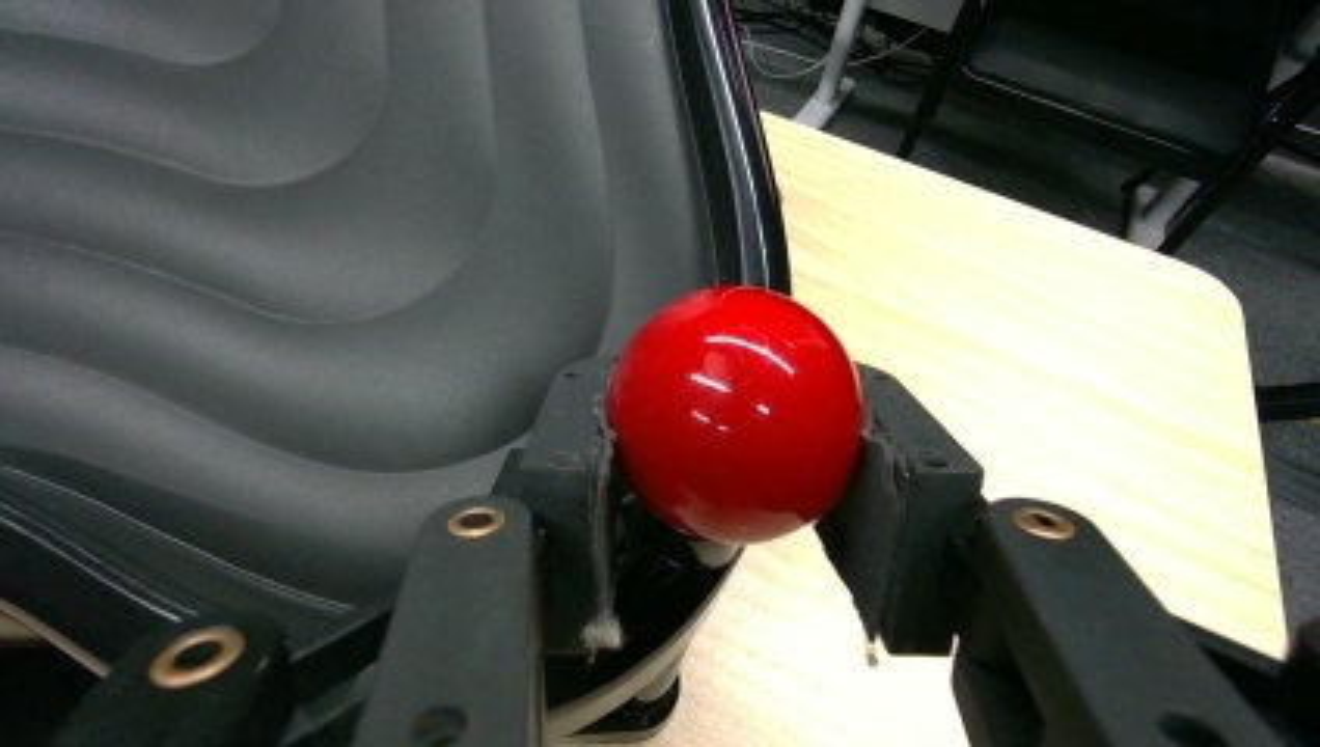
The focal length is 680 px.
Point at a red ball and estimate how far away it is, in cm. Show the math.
Position in the image: (736, 393)
Edges: (697, 292), (778, 534)
Apparent size = √((778 - 697)² + (534 - 292)²) = 255 px
Real size ≈ 3.3 cm
Distance = focal length × real size / apparent size = 680 × 3.3 / 255 = 8.8 cm
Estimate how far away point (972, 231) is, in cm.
34.7
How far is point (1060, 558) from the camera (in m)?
0.07
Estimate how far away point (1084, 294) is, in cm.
32.7
